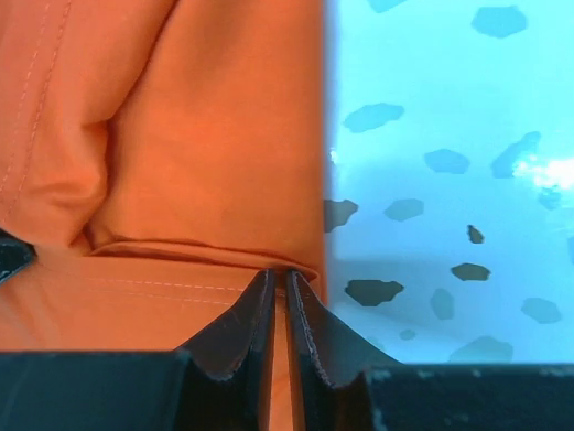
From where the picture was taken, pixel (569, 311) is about 12 cm away.
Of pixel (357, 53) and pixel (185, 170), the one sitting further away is pixel (185, 170).
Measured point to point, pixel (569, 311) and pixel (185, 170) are 12 cm apart.
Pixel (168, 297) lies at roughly 17 cm from the camera.
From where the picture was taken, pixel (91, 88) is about 13 cm away.
